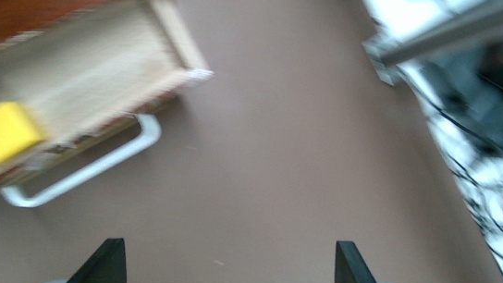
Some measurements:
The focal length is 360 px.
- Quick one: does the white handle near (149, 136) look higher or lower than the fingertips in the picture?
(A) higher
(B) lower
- (A) higher
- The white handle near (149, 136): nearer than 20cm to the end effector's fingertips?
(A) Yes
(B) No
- (B) No
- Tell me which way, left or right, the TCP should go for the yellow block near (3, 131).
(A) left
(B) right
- (A) left
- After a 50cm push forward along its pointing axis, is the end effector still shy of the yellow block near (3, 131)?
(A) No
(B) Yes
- (A) No
